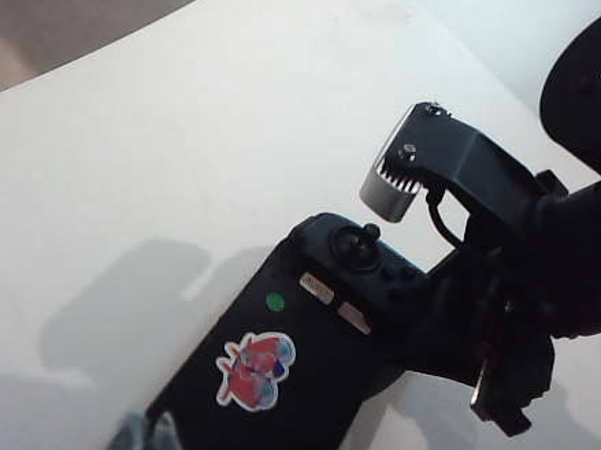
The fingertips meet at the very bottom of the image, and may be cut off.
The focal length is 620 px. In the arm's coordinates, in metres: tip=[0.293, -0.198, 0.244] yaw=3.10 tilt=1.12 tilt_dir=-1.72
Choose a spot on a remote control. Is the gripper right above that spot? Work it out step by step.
Remote control: at (264, 412)
Where the gripper would land: below the picture
Gap right in the picture: about 0.084 m
Gap up in the picture: about 0.063 m
Picture right, in the arm's axes = (cos(yaw), sin(yaw)) = (cos(3.10), sin(3.10)) = (-0.999, 0.042)
Picture up, in the arm's axes = (-sin(yaw), cos(yaw)) = (-0.042, -0.999)
Move = gap right * picture right + gap up * picture up = 0.084 * (-0.999, 0.042) + 0.063 * (-0.042, -0.999) = (-0.087, -0.059) m
New position = tip + move = (0.293, -0.198) + (-0.087, -0.059) = (0.206, -0.257) m
Length of the move = sqrt((-0.087)^2 + (-0.059)^2) = 0.105 m
Lined up (within 0.02 m)? 0.105 >= 0.02, so no
